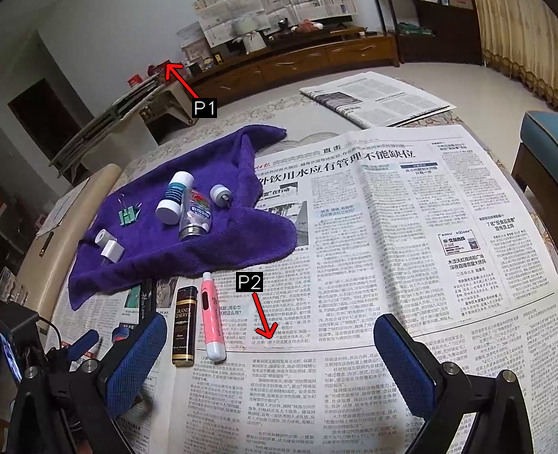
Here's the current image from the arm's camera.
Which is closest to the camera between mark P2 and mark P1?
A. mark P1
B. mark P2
B.
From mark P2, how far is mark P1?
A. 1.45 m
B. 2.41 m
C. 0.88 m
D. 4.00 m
B.
